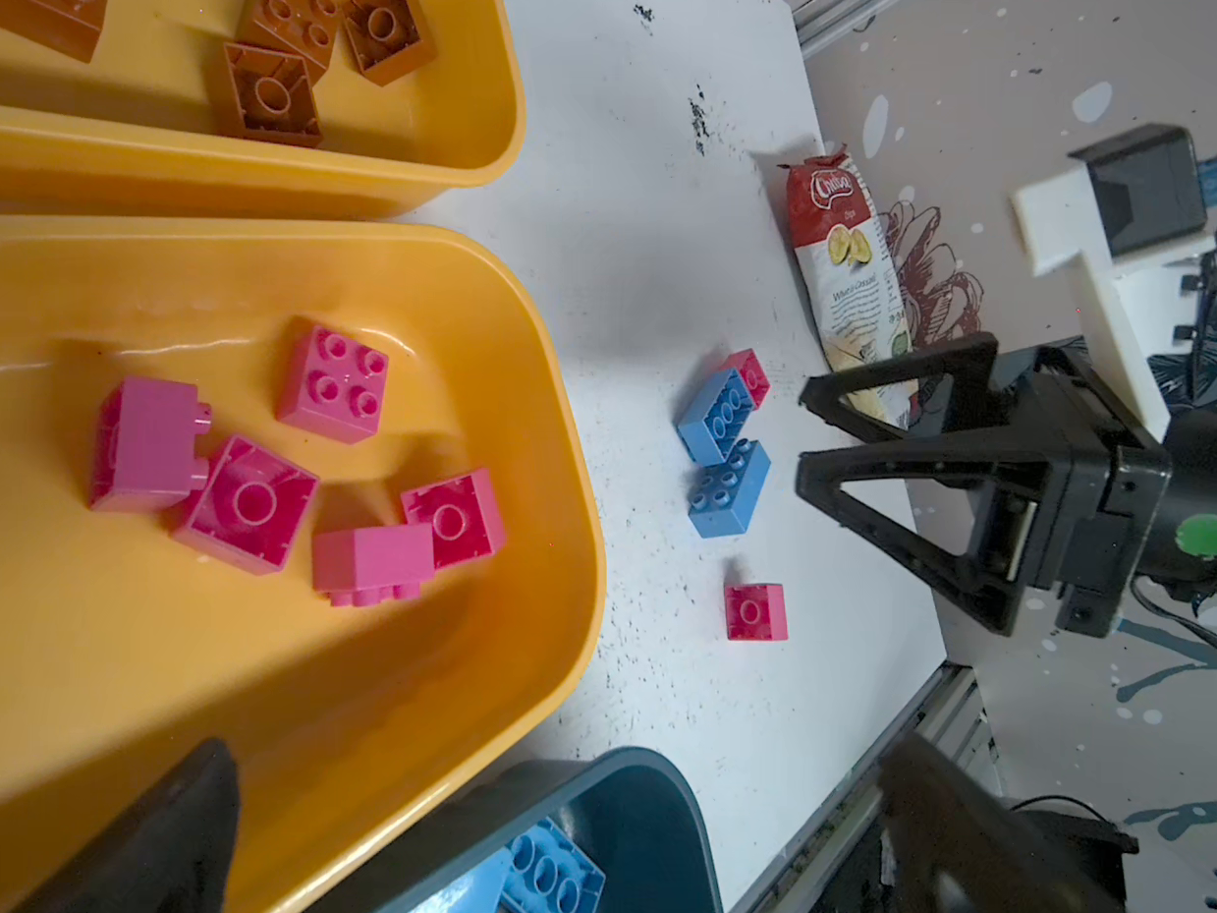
- If my eyes are on the blue brick near [729, 486] and I'm where the camera is, should I glance right or left to spot the studded pink cube near [336, 380]?
= left
- If you slide a sheet of paper up over the printed photo from its bottom edge, which of the small blue lego near [552, 887] or the studded pink cube near [336, 380] gets hidden first?
= the small blue lego
- Suppose a depth sensor's output is colored so far things are bright and near things are dark. Which of the studded pink cube near [336, 380] or the blue brick near [729, 486] shows up darker?
= the studded pink cube
- Would the studded pink cube near [336, 380] get closer to the centre if the camera's view shifted right?
= no
